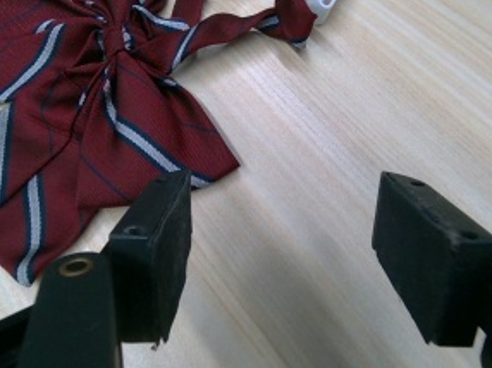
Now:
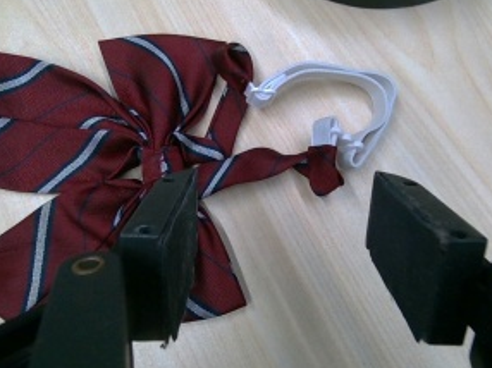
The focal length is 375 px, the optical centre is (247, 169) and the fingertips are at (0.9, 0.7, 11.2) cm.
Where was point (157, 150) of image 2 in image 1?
[118, 25]
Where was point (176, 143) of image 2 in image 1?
[137, 19]
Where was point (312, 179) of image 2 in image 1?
[284, 32]
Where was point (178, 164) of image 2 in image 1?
[141, 36]
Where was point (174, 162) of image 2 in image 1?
[137, 35]
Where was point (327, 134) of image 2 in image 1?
out of view
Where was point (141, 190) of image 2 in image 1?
[104, 66]
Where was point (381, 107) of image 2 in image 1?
out of view
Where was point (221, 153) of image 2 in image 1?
[186, 24]
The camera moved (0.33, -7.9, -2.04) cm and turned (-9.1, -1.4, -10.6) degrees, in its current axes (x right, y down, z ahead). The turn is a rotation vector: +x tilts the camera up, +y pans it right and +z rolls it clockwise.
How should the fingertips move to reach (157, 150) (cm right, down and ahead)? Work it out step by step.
Match in image 1: (118, 25)
Lens distortion: small
Corrected for the turn = (118, 25) rotated by (9.1, 1.4, 10.6) degrees = (154, -70)
Shift in y = -70 - 150 = -220 px
Pixels from centre = -70 - 169 = -239 px
Depth = (focal length · move down - pixels from centre · move ahead) / shift = (375 · (-7.9) - (-239) · (-2.04)) / (-220) = (-2962.5 - 487.56) / (-220) = -3450.06 / (-220) = 15.7 cm
Right of the camera = (x - centre x) · depth / focal length = (157 - 247) · 15.7 / 375 = -3.8 cm
Down from the camera = (y - centre y) · depth / focal length = (150 - 169) · 15.7 / 375 = -0.8 cm
Offset = (right, down, depth) - fingertips = (-3.8, -0.8, 15.7) - (0.9, 0.7, 11.2) = (-4.7, -1.5, 4.5) cm
Between the fingers? no
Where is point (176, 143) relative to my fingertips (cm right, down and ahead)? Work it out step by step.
Match in image 1: (137, 19)
Lens distortion: small
Corrected for the turn = (137, 19) rotated by (9.1, 1.4, 10.6) degrees = (175, -73)
Shift in y = -73 - 143 = -216 px
Pixels from centre = -73 - 169 = -242 px
Depth = (focal length · move down - pixels from centre · move ahead) / shift = (375 · (-7.9) - (-242) · (-2.04)) / (-216) = (-2962.5 - 493.68) / (-216) = -3456.18 / (-216) = 16.0 cm
Right of the camera = (x - centre x) · depth / focal length = (176 - 247) · 16.0 / 375 = -3.0 cm
Down from the camera = (y - centre y) · depth / focal length = (143 - 169) · 16.0 / 375 = -1.1 cm
Offset = (right, down, depth) - fingertips = (-3.0, -1.1, 16.0) - (0.9, 0.7, 11.2) = (-3.9, -1.8, 4.8) cm
Between the fingers? no
